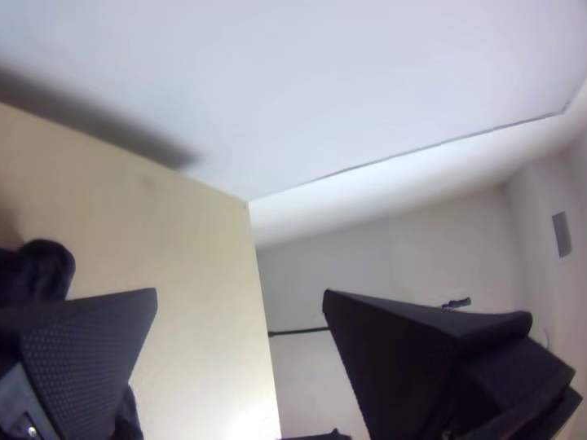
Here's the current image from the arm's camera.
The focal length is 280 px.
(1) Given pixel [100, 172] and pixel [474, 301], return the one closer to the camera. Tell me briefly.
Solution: Pixel [100, 172], I think.
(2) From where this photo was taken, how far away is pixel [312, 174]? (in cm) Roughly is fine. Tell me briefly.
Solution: I'd say 89 centimetres.
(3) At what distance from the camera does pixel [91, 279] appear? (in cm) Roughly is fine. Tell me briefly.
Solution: Around 25 centimetres.
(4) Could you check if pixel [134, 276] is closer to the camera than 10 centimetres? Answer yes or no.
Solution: No
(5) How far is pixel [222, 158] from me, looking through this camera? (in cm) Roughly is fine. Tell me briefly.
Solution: Approximately 67 centimetres.
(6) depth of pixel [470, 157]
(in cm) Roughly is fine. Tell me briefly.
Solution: About 98 centimetres from the camera.
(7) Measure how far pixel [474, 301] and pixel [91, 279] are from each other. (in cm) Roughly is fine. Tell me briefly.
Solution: roughly 189 centimetres
